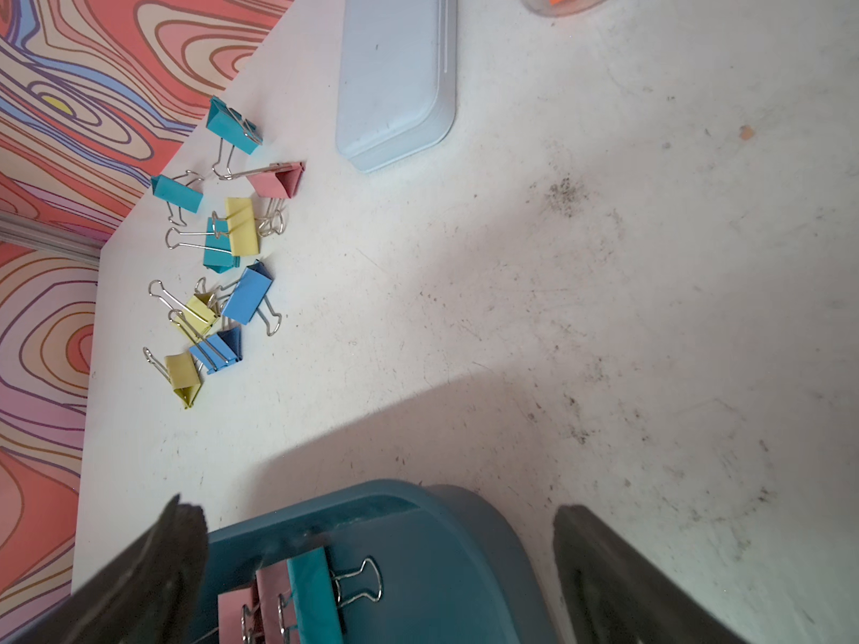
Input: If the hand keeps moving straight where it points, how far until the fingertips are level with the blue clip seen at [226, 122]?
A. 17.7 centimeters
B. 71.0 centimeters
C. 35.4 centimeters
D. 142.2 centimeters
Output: C.
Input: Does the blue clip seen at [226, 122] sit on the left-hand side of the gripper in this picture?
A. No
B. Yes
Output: B.
